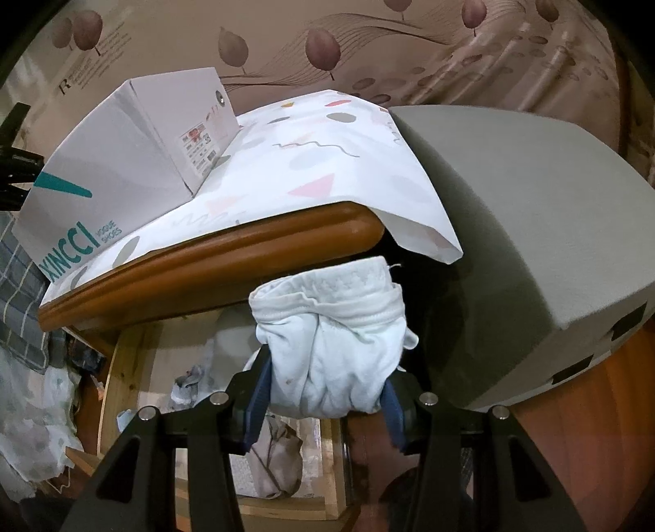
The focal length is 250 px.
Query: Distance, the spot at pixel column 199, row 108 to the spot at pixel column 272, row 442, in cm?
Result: 34.6 cm
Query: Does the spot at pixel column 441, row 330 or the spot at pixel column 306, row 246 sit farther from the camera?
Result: The spot at pixel column 441, row 330
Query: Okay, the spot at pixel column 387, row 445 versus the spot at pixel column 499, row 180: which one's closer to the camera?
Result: The spot at pixel column 499, row 180
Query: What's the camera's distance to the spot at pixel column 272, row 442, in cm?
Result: 21.6 cm
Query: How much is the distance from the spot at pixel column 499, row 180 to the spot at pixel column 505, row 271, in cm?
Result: 8.1 cm
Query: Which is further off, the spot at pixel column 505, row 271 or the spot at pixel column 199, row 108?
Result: The spot at pixel column 199, row 108
